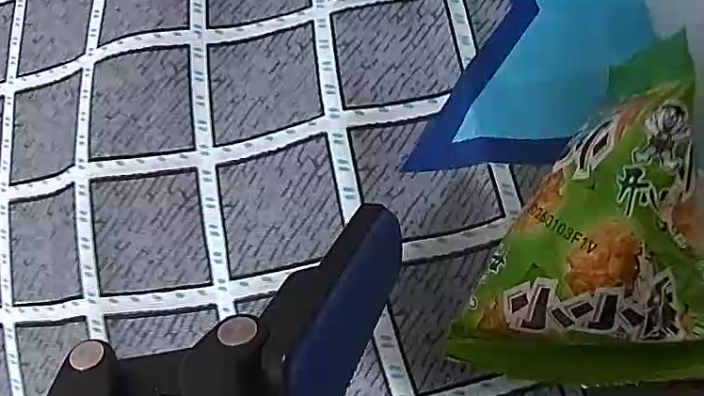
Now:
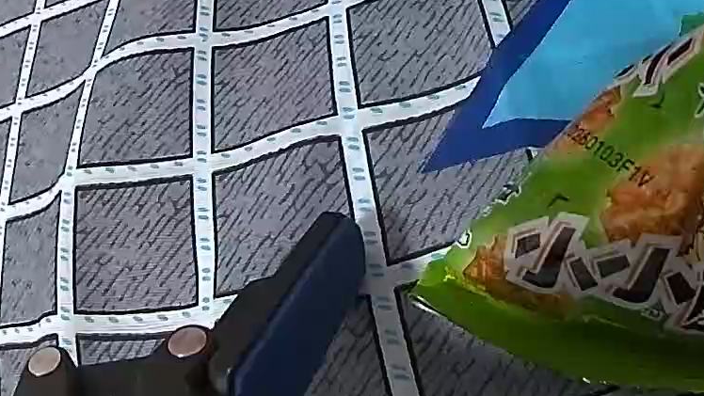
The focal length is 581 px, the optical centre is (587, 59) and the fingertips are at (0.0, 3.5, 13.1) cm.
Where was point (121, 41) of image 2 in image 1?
[119, 34]
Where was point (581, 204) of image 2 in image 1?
[550, 270]
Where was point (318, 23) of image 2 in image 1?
[304, 27]
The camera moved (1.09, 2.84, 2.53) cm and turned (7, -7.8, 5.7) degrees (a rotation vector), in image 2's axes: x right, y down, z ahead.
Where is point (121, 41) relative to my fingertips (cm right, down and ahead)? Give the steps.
Match in image 1: (119, 34)
Lens distortion: noticeable, but triangulation still works here
Without the rotation = (119, 34) rotated by (-7, 7.8, -5.7) degrees = (238, 143)
Shift in x = 238 - 121 = 117 px
Pixels from centre = 238 - 587 = -349 px
Depth = (focal length · move right - pixels from centre · move ahead) / shift = (581 · 1.09 - (-349) · 2.53) / 117 = (633.29 - (-882.97)) / 117 = 1516.26 / 117 = 13.0 cm
Right of the camera ≈ -13.7 cm
Down from the camera ≈ -0.5 cm
Offset = (right, down, depth) - fingertips = (-13.7, -0.5, 13.0) - (0.0, 3.5, 13.1) = (-13.7, -4.0, -0.1) cm
Would closing now pinch that exact spot? no
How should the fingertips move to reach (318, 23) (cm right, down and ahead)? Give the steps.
Match in image 1: (304, 27)
Lens distortion: noticeable, but triangulation still works here
Without the rotation = (304, 27) rotated by (-7, 7.8, -5.7) degrees = (397, 121)
Shift in y = 121 - 23 = 98 px
Pixels from centre = 121 - 59 = 62 px
Depth = (focal length · move down - pixels from centre · move ahead) / shift = (581 · 2.84 - 62 · 2.53) / 98 = (1650.04 - 156.86) / 98 = 1493.18 / 98 = 15.2 cm
Right of the camera ≈ -7.6 cm
Down from the camera ≈ -1.0 cm
Offset = (right, down, depth) - fingertips = (-7.6, -1.0, 15.2) - (0.0, 3.5, 13.1) = (-7.6, -4.5, 2.1) cm
Would closing now pinch that exact spot? no
